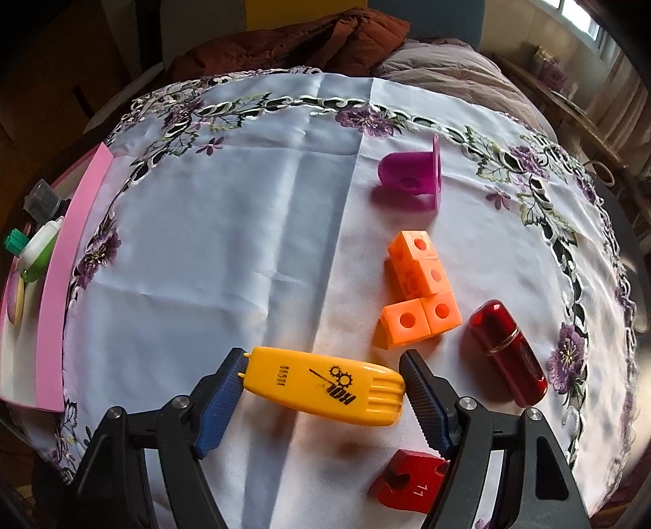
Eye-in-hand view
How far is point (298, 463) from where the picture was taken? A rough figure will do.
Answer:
10 centimeters
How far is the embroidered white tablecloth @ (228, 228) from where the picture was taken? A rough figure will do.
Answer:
15 centimeters
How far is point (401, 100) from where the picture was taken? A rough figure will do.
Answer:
22 centimeters
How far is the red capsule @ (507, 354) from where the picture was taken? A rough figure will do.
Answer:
10 centimeters
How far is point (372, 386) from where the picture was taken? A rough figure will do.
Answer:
9 centimeters
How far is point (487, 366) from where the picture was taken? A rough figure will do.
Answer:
12 centimeters
